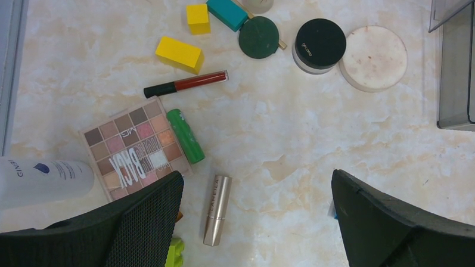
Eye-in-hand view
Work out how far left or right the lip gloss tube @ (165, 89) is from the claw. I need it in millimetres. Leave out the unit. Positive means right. -110
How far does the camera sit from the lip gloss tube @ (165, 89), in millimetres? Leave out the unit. 311
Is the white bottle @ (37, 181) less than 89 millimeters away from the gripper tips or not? No.
